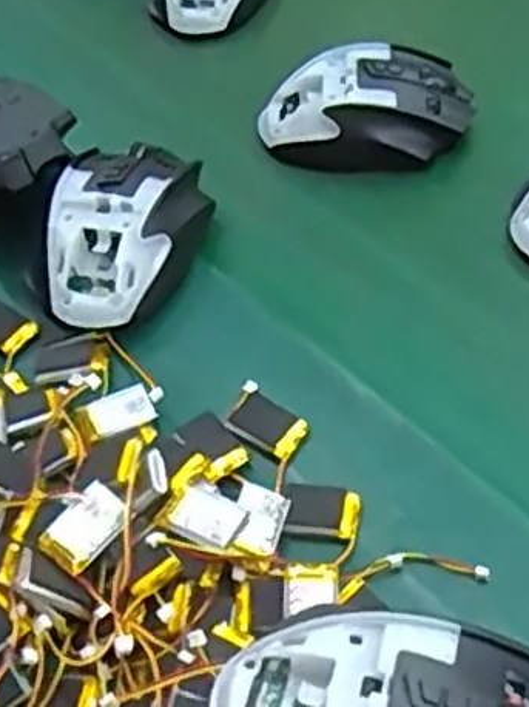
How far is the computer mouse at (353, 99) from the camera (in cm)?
52.9
